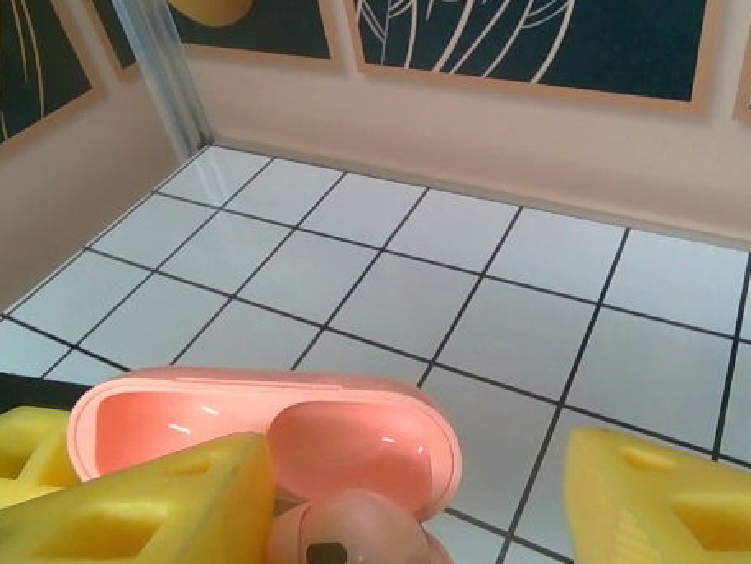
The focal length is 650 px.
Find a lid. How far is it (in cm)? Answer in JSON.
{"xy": [342, 431], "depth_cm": 9.7}
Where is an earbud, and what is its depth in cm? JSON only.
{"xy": [349, 551], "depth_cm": 8.2}
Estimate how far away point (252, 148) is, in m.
0.792
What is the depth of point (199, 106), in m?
0.821
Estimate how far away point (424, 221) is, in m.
0.628
